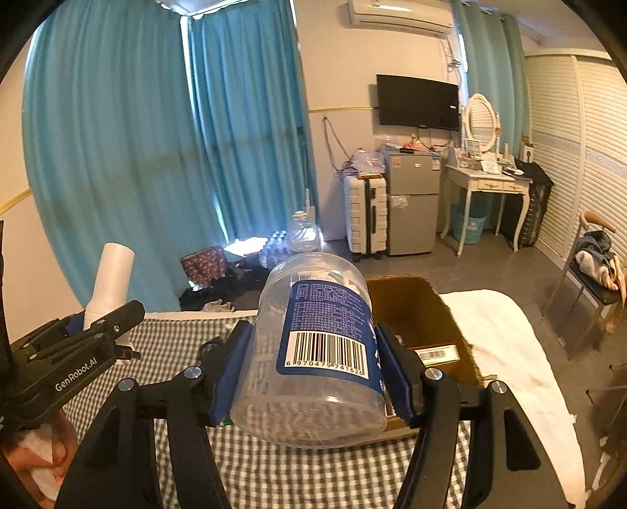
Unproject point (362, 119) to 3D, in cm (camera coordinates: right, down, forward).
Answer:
(38.7, -113.3, 165.1)

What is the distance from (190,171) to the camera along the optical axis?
1638mm

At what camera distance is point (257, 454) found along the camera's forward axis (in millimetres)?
318

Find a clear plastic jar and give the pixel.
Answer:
(314,352)

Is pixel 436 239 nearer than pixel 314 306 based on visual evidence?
No

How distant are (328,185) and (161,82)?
5.252 feet

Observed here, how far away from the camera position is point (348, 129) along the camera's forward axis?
1.702 metres

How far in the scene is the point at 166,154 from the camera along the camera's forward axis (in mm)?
1328

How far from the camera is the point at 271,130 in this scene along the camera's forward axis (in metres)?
1.782

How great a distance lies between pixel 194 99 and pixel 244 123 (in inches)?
20.51

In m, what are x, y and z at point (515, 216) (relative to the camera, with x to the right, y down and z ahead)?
(1.888, -0.433, 1.644)

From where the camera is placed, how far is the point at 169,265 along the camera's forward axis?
4.659 feet

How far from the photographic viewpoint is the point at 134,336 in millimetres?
561

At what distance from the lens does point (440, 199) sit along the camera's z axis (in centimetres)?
189.7

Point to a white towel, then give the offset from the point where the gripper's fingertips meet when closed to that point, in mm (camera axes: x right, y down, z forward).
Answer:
[502, 345], offset (441, 157, 285)

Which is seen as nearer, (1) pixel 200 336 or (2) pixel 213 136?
(1) pixel 200 336

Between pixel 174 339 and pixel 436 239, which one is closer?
pixel 174 339

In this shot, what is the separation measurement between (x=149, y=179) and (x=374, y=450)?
1.639 metres

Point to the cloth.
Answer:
(314, 478)

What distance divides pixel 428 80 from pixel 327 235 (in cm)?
166.0
